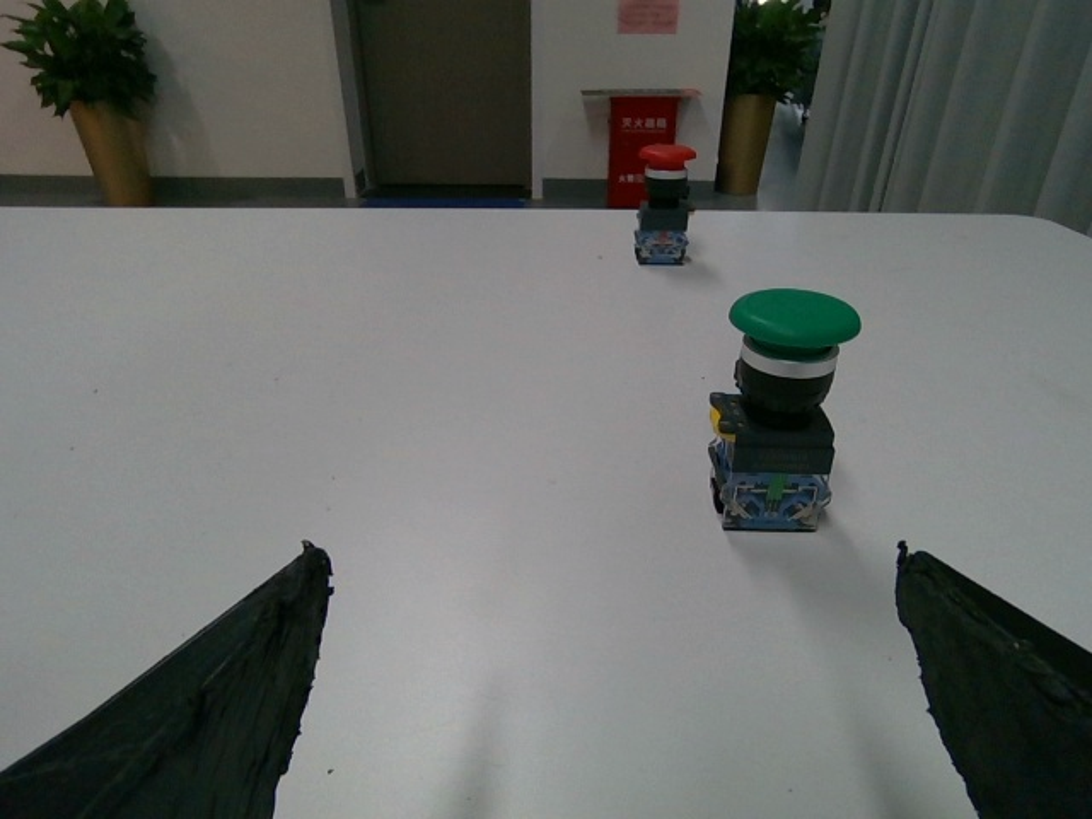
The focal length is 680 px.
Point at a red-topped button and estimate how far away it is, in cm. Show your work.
Position in the image: (666, 157)
Endpoints: (640, 156), (695, 156)
Span in pixels = 695 − 640 = 55 px
Real span ≈ 3.6 cm
Depth = focal length × real span / span in pixels = 680 × 3.6 / 55 = 44.5 cm
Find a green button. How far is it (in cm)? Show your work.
Position in the image: (794, 323)
Endpoints: (732, 323), (860, 323)
Span in pixels = 860 − 732 = 128 px
Real span ≈ 3.7 cm
Depth = focal length × real span / span in pixels = 680 × 3.7 / 128 = 19.7 cm
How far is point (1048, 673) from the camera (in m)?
0.072
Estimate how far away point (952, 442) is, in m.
0.292
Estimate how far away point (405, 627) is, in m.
0.206
